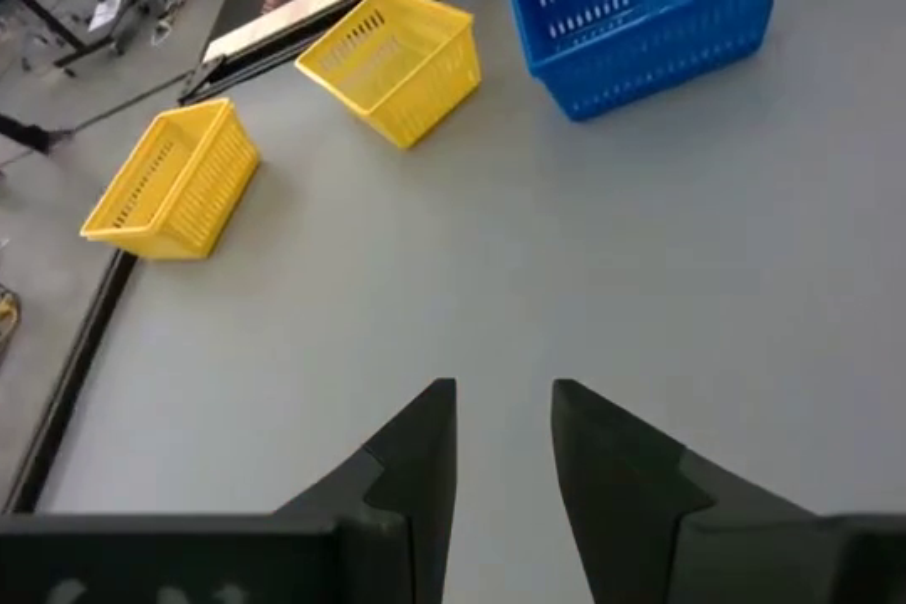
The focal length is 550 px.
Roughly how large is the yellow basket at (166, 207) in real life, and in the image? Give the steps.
Real span ≈ 16.5 cm
Edges: (137, 254), (232, 104)
Span in the image = sqrt((232 - 137)^2 + (254 - 104)^2) = 178 px
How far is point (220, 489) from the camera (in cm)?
35.5
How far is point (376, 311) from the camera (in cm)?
37.5
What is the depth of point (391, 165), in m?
0.45
